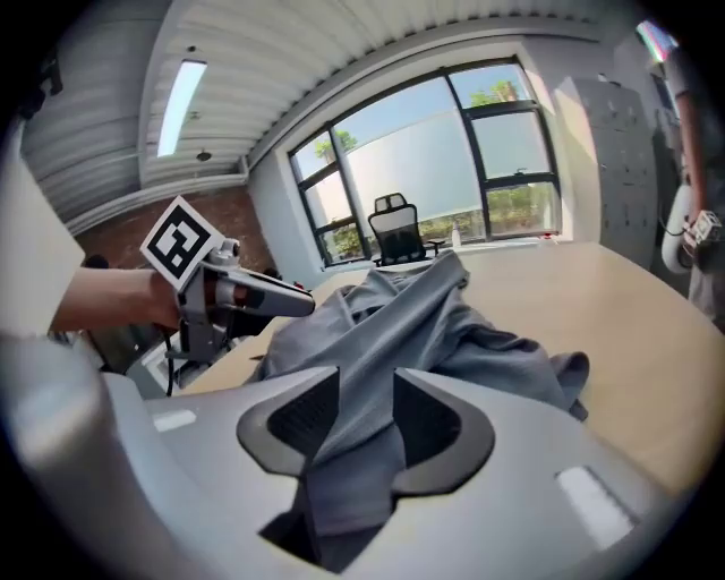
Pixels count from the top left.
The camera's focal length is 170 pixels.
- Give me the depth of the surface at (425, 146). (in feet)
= 5.2
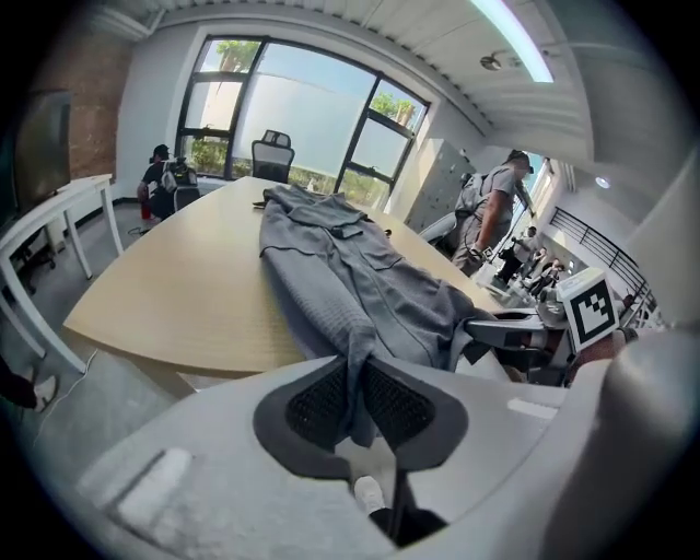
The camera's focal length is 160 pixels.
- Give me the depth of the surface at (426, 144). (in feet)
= 6.0
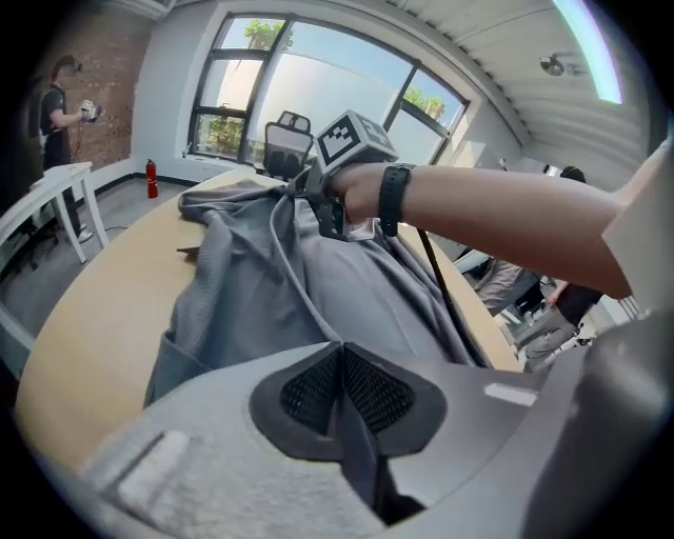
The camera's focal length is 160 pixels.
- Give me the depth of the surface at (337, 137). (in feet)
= 0.5
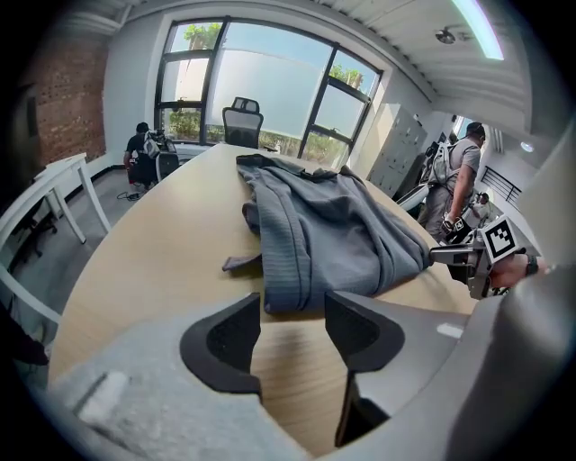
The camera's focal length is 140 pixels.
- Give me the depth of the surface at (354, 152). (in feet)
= 6.7
